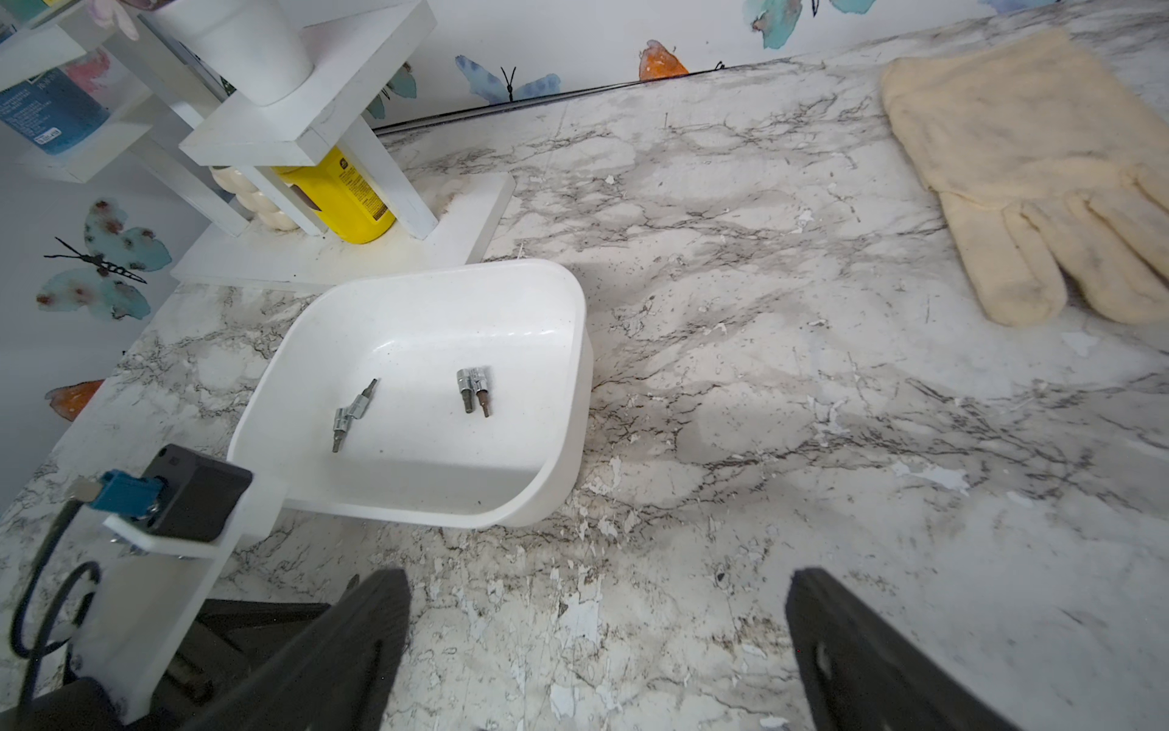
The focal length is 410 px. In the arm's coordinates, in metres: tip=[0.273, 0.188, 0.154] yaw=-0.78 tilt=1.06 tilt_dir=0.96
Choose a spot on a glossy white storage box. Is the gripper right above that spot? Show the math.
Glossy white storage box: pixel (428, 463)
Going straight down, the gripper lands at: (667, 624)
Offset right in the picture ≈ -0.164 m
Offset up in the picture ≈ 0.094 m
Picture right, in the arm's axes = (cos(yaw), sin(yaw)) = (cos(-0.78), sin(-0.78)) = (0.711, -0.703)
Picture up, in the arm's axes = (-sin(yaw), cos(yaw)) = (0.703, 0.711)
Move = offset right · picture right + offset up · picture up = -0.164 · (0.711, -0.703) + 0.094 · (0.703, 0.711) = (-0.051, 0.182) m
New position = tip + move = (0.273, 0.188) + (-0.051, 0.182) = (0.222, 0.370) m
Distance to move = √((-0.051)² + 0.182²) = 0.189 m
Lined up (within 0.02 m)? 0.189 ≥ 0.02, so no
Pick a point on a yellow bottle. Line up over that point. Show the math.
Yellow bottle: pixel (330, 186)
Going straight down, the gripper lands at: (667, 624)
Offset right in the picture ≈ -0.260 m
Offset up in the picture ≈ 0.311 m
Picture right, in the arm's axes = (cos(yaw), sin(yaw)) = (cos(-0.78), sin(-0.78)) = (0.711, -0.703)
Picture up, in the arm's axes = (-sin(yaw), cos(yaw)) = (0.703, 0.711)
Move = offset right · picture right + offset up · picture up = -0.260 · (0.711, -0.703) + 0.311 · (0.703, 0.711) = (0.034, 0.404) m
New position = tip + move = (0.273, 0.188) + (0.034, 0.404) = (0.307, 0.592) m
Distance to move = √(0.034² + 0.404²) = 0.405 m
Lined up before moving (within 0.02 m)? 0.405 ≥ 0.02, so no
